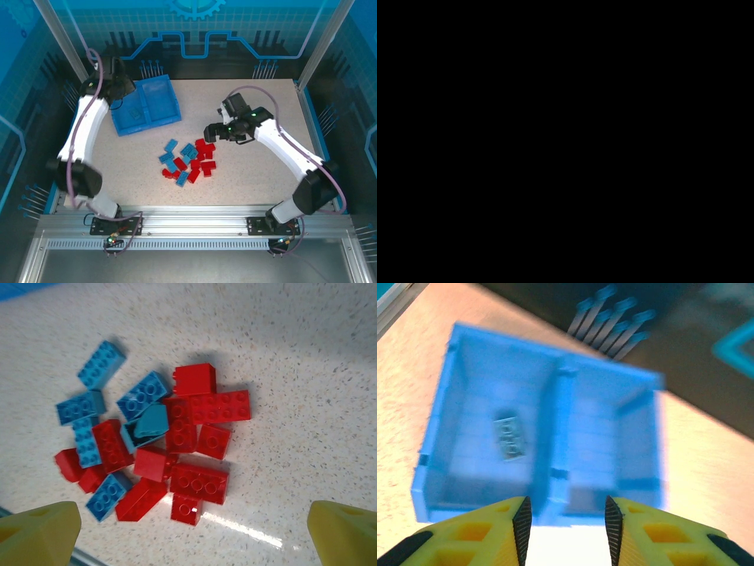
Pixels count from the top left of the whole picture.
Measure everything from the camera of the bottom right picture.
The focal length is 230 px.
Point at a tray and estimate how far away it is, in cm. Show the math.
Position in the image: (555, 413)
Edges: (429, 419), (663, 479)
Span in the image = √((663 − 429)² + (479 − 419)²) = 242 px
Physical span ≈ 30.4 cm
Distance from the camera = focal length × physical span ÷ span in the image = 230 × 30.4 ÷ 242 = 28.9 cm
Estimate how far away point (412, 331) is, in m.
0.374
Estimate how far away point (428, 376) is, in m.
0.362
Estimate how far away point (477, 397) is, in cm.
37.4
